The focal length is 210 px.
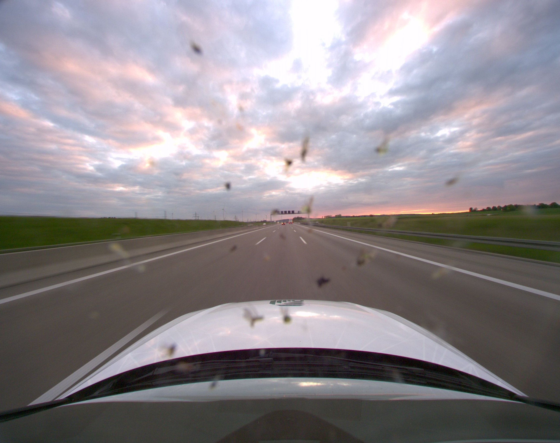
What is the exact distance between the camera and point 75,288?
4.99 metres

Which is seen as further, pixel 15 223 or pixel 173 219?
pixel 173 219

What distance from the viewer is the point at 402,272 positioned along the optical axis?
19.7ft

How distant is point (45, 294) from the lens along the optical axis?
15.2ft

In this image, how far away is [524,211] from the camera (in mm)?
11289

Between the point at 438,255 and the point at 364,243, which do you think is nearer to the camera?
the point at 438,255

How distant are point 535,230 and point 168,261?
16358 millimetres

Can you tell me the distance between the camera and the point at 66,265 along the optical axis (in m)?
6.64

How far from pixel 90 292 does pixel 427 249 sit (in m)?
13.0

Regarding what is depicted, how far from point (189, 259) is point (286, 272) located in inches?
189

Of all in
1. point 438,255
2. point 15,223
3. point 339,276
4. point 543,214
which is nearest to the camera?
point 339,276

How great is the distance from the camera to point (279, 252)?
10.4 metres

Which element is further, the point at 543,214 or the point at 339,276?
the point at 543,214

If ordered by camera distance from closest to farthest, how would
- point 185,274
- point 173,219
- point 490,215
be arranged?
point 185,274 → point 490,215 → point 173,219

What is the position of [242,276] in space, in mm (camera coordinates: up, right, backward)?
(-1554, -1154, -5832)

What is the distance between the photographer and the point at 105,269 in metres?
6.93

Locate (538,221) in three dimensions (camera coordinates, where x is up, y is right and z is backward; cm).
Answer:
(-7, 1237, -1016)

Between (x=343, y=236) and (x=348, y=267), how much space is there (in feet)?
48.4

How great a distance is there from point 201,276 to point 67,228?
118 feet

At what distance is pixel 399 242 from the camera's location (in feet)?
46.1

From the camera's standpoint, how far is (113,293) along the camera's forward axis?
15.2 feet

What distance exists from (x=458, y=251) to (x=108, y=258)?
15.0 meters

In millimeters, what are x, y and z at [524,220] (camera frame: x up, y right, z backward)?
(-33, 12440, -10842)
